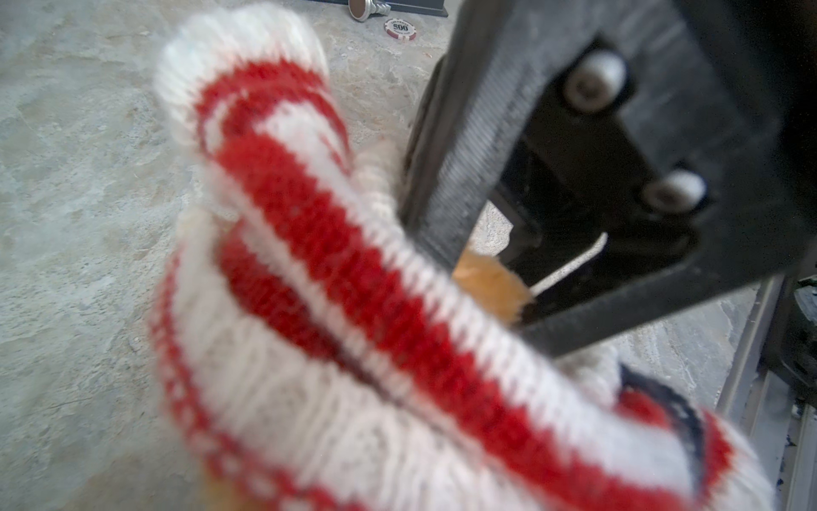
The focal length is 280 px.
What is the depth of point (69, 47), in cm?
24.3
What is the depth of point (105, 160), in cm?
20.2
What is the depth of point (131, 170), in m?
0.202
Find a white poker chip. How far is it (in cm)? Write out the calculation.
Location: (401, 29)
Edges: (385, 22), (415, 36)
Apparent span = √((415 - 385)² + (36 - 22)²) = 33 px
Actual span ≈ 4.1 cm
Distance from the camera = focal length · actual span / apparent span = 280 · 4.1 / 33 = 34.8 cm
